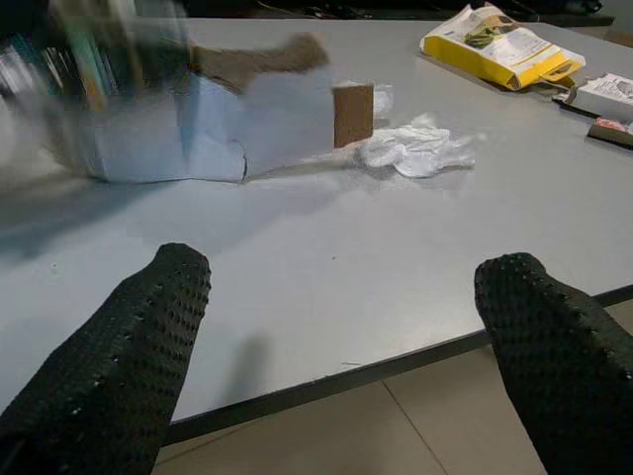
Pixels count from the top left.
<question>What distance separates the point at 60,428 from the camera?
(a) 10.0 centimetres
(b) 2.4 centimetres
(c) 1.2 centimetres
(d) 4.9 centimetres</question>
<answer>d</answer>
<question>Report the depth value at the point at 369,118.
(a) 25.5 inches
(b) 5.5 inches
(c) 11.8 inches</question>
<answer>c</answer>
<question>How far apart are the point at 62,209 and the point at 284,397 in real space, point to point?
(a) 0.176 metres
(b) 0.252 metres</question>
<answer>a</answer>
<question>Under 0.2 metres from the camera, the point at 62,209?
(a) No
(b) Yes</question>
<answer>a</answer>
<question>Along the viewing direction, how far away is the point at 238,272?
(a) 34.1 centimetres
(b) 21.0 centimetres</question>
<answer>b</answer>
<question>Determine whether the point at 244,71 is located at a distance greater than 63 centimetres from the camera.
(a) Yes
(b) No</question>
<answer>b</answer>
